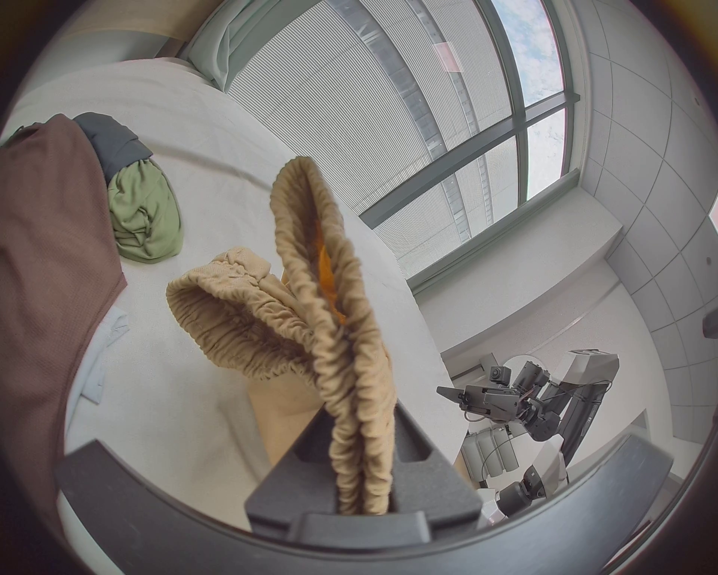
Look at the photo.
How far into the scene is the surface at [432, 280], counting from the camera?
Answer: It's 81.9 inches away.
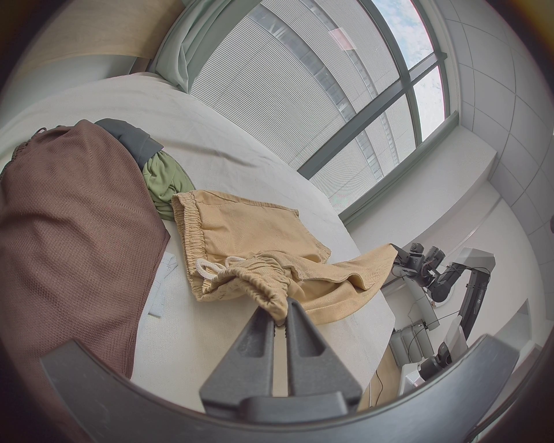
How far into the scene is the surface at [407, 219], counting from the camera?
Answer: It's 61.6 inches away.
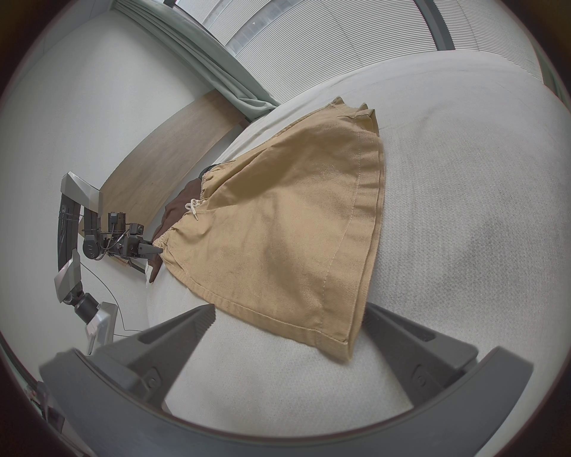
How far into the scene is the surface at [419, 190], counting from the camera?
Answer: It's 3.5 inches away.
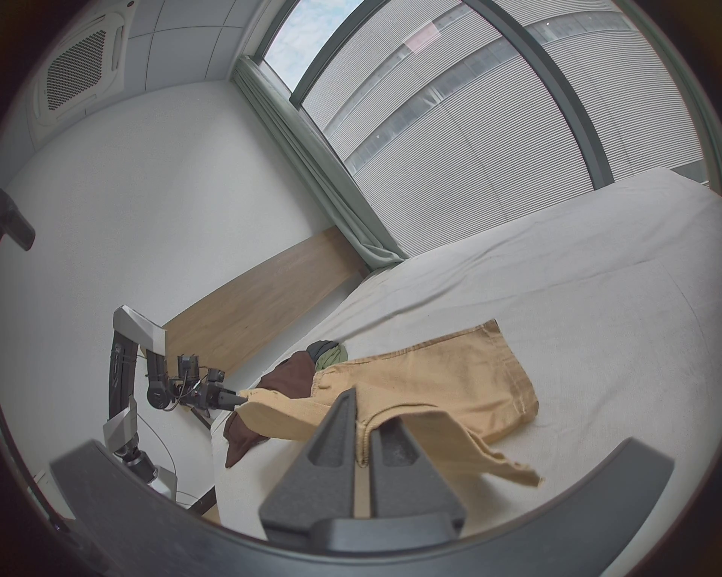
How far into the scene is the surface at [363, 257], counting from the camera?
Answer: It's 55.8 inches away.
